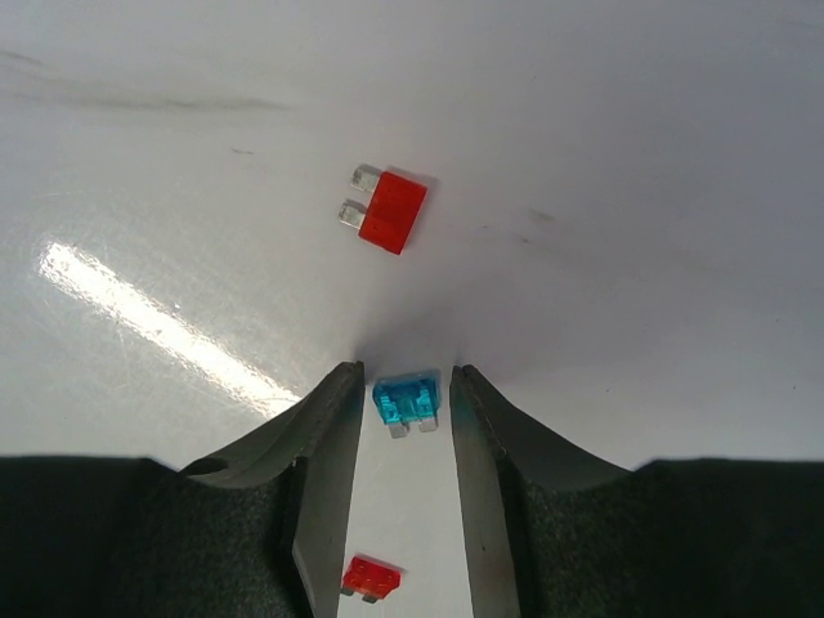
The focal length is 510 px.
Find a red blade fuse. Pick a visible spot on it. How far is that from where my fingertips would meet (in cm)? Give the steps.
Where the fingertips would meet: at (396, 373), depth ≈ 14.9 cm
Red blade fuse: at (384, 224), depth ≈ 13.2 cm
Ahead = object depth − fingertip depth = 13.2 − 14.9 = -1.7 cm
Right of the fingertips ≈ -0.2 cm
Down from the fingertips ≈ -4.1 cm
Straight-line distance = √(ahead² + right² + down²) = √((-1.7)² + (-0.2)² + (-4.1)²) = 4.4 cm
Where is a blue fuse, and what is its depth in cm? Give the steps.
Pixel: (407, 398)
Edge pixels: (378, 409), (439, 400)
Span in pixels = √((439 − 378)² + (409 − 400)²) = 62 px
True span ≈ 1.8 cm
Distance = focal length × true span / span in pixels = 510 × 1.8 / 62 = 14.8 cm
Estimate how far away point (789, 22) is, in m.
0.115
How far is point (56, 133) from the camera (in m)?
0.126
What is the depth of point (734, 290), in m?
0.141
